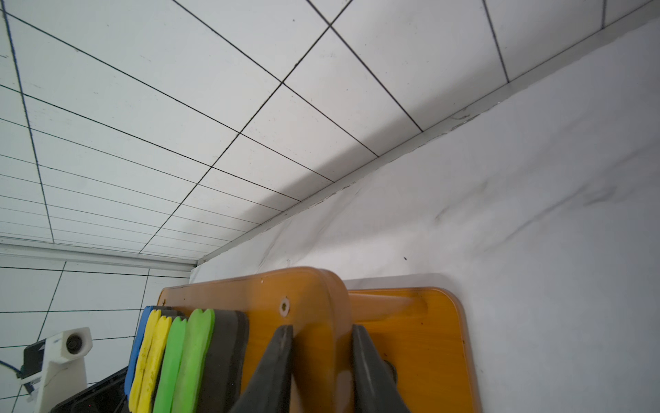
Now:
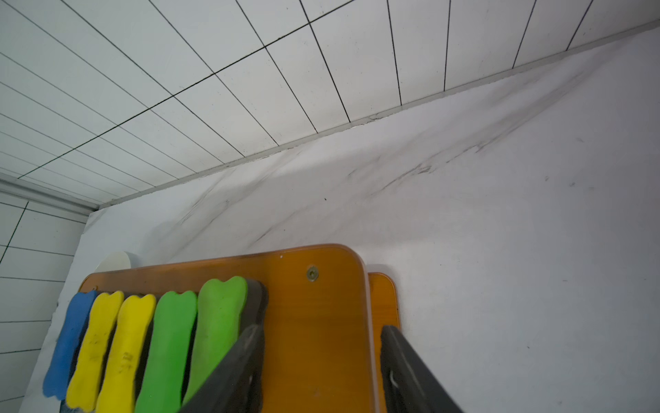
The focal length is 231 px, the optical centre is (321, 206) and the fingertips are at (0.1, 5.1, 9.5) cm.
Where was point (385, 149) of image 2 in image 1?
[497, 167]
